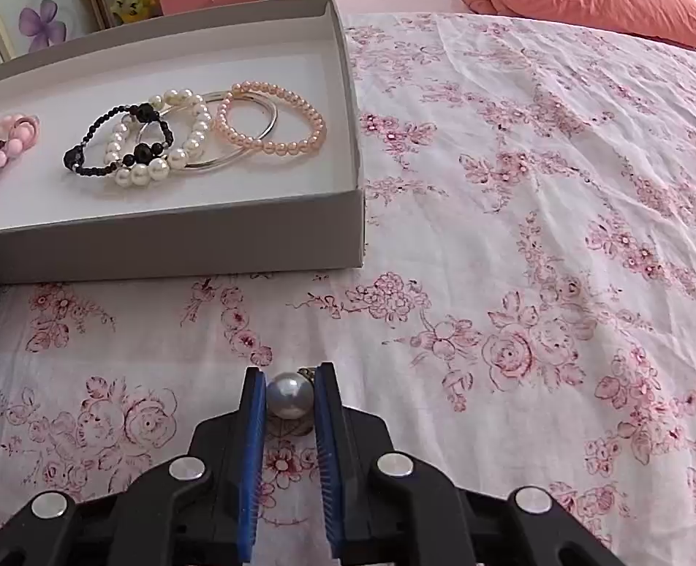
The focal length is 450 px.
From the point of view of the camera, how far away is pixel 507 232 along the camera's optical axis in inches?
6.57

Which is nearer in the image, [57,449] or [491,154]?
[57,449]

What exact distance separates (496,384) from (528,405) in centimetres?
1.2

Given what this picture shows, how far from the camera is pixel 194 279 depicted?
155 millimetres

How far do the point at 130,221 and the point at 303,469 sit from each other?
0.297 feet

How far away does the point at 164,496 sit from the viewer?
0.066 m

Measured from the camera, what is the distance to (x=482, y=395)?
0.420 feet

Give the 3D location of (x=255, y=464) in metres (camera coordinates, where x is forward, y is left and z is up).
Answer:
(0.082, 0.017, -0.036)

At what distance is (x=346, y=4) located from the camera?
1113mm

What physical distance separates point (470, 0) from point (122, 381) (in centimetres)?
136.0

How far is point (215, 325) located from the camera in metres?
0.144

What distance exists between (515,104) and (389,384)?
0.178 metres

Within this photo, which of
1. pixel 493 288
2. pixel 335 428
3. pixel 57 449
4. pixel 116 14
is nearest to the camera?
pixel 335 428

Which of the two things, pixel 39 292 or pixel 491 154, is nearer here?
pixel 39 292

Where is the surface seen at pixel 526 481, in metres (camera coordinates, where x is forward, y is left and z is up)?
(0.111, -0.051, -0.055)

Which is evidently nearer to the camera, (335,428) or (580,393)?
(335,428)

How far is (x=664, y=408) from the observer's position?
11.9 centimetres

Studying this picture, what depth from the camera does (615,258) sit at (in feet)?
0.518

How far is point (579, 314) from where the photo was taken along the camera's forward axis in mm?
143

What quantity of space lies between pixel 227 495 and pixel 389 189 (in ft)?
0.459

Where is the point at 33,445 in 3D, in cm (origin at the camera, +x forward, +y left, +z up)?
(11.4, 10.1, -5.5)

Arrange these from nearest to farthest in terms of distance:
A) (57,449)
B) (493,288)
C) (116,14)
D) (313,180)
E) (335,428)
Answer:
(335,428) < (57,449) < (493,288) < (313,180) < (116,14)

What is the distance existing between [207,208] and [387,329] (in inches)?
2.62
